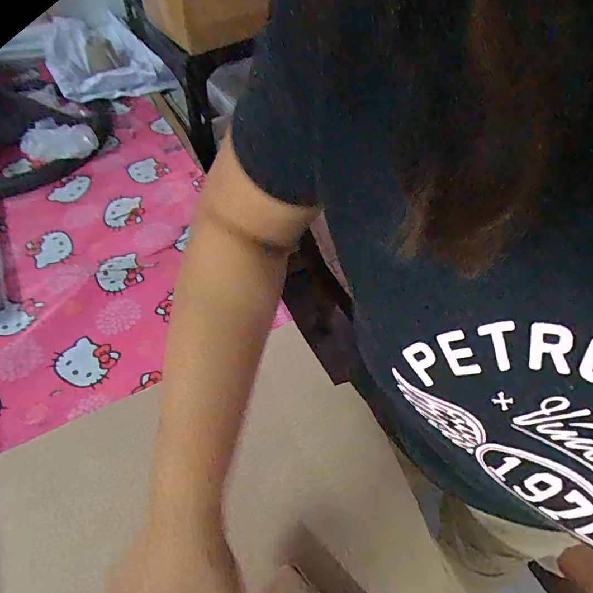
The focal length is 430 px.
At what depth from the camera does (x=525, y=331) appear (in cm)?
19.8

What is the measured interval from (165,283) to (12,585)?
16.36 inches

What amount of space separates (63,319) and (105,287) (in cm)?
7.8

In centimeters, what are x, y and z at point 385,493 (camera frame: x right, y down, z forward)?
(11.5, 25.4, 55.3)

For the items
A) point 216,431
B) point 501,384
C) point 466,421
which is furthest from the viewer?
point 216,431

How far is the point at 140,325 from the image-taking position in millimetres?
650

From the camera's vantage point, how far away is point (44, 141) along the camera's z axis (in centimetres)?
80.2

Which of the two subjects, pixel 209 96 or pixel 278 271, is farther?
pixel 209 96

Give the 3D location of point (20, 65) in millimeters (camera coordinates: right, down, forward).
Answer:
(-682, -570, 1036)

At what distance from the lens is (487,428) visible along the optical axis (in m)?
0.222

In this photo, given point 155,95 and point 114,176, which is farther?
point 155,95

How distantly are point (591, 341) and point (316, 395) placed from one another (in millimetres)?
427

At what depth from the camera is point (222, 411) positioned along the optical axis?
327 mm

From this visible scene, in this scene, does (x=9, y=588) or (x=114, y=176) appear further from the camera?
(x=114, y=176)

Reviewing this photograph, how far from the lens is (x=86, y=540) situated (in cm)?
47.9

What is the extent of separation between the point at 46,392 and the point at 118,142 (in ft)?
1.804

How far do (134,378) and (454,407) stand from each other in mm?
485

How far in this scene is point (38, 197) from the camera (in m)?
0.796

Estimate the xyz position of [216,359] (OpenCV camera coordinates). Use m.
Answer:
(-0.062, 0.048, 0.328)

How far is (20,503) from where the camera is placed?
497 mm

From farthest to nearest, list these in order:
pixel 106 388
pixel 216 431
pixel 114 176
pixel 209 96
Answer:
pixel 209 96
pixel 114 176
pixel 106 388
pixel 216 431

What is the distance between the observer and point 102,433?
1.781ft

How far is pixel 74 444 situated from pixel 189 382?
12.45 inches
